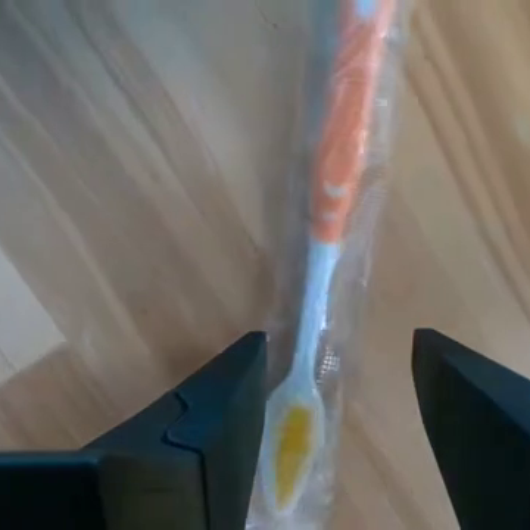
fingertips → the orange-handled brush near (x=323, y=280): 1.6 cm
